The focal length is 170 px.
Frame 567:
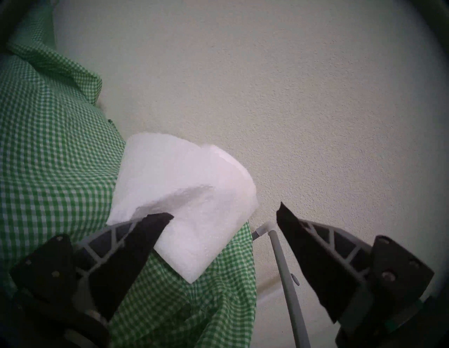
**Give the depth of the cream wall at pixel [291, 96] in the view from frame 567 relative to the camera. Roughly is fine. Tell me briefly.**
Depth: 30 cm.

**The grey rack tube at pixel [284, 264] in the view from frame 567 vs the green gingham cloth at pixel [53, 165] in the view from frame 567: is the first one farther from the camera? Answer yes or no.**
yes

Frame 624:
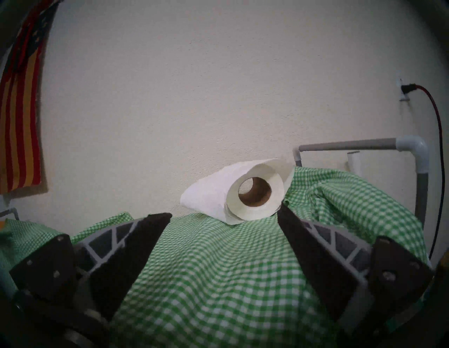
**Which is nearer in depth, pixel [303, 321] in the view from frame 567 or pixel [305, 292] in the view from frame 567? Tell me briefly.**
Going with pixel [303, 321] in the view from frame 567.

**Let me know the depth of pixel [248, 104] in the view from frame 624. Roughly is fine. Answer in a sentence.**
Its depth is about 41 cm.

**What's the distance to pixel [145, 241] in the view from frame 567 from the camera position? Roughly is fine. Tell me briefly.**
8 cm or so.

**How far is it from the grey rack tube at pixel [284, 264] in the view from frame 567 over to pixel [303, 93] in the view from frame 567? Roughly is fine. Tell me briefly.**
roughly 28 cm

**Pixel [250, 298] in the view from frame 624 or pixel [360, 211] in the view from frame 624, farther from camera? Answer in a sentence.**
Pixel [360, 211] in the view from frame 624 is further away.

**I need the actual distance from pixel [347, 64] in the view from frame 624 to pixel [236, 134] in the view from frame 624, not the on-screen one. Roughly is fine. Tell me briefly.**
About 38 cm apart.

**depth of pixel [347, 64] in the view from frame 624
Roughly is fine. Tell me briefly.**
Approximately 40 cm.

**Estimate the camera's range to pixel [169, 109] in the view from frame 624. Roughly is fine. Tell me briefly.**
40 cm.

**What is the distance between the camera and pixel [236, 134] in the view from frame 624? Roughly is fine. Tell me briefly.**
41 cm, roughly.

